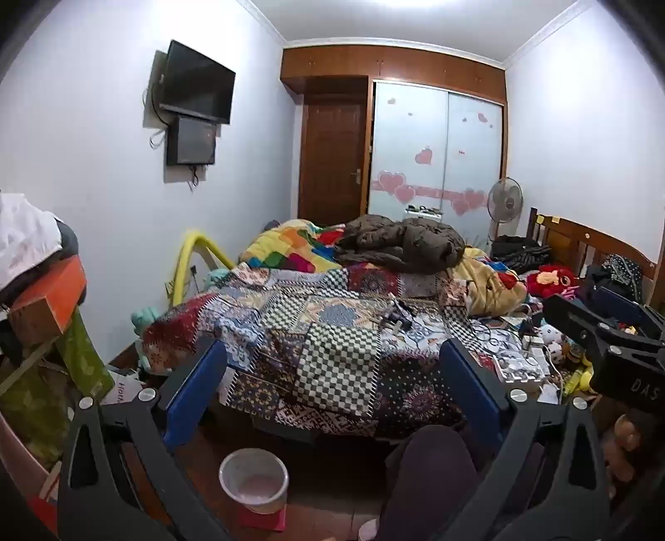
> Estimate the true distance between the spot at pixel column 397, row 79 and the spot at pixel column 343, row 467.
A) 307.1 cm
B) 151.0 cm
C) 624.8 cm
A) 307.1 cm
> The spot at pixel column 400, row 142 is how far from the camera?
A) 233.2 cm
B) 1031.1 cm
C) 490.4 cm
A) 233.2 cm
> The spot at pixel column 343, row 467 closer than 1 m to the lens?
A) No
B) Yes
B) Yes
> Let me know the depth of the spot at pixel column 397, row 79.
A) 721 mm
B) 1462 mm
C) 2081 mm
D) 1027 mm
C) 2081 mm
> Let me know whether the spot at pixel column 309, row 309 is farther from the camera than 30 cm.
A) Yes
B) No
A) Yes
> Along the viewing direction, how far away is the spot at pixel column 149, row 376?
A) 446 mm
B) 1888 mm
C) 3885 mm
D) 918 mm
D) 918 mm
